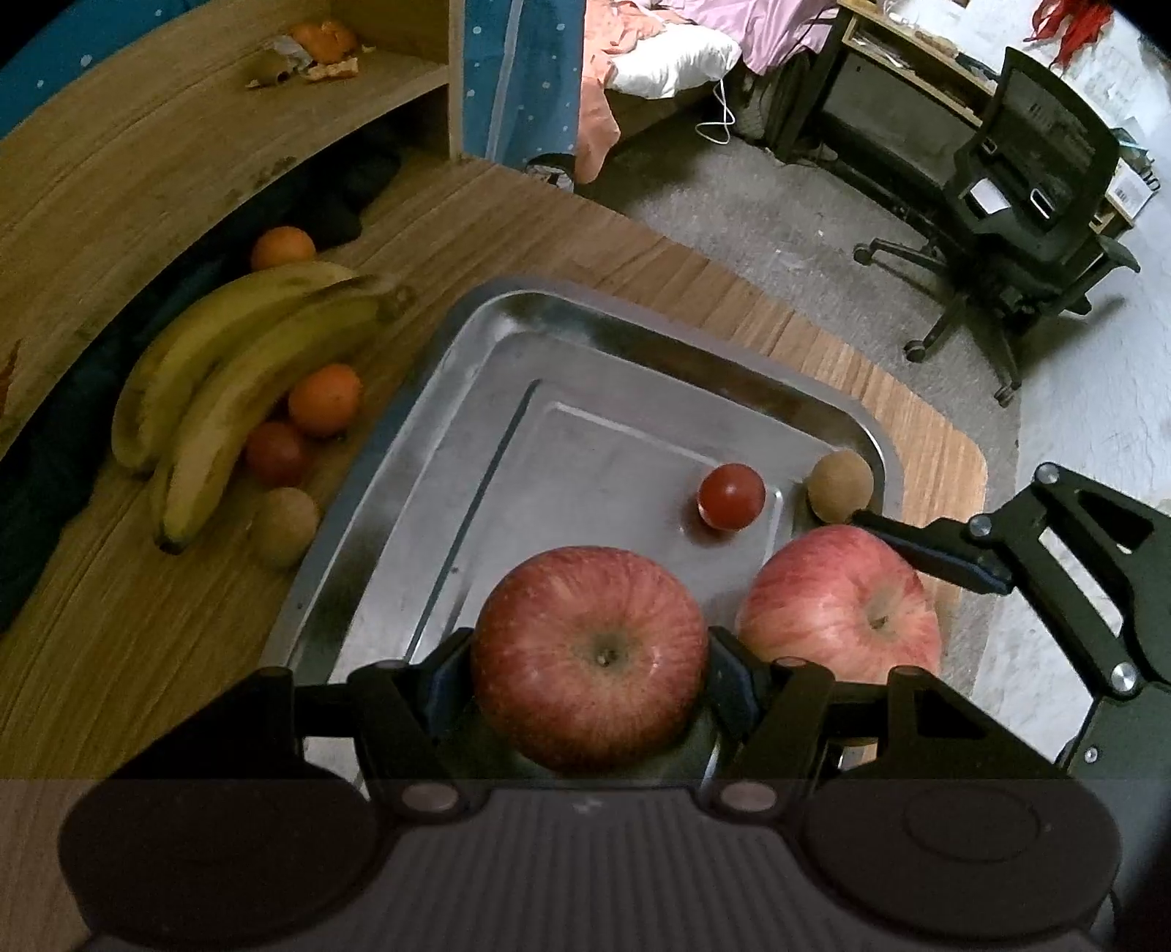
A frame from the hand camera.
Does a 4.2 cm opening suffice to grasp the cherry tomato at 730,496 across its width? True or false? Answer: true
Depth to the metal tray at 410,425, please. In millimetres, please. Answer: 191
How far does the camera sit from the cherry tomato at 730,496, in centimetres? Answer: 19.0
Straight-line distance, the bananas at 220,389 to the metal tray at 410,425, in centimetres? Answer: 7.8
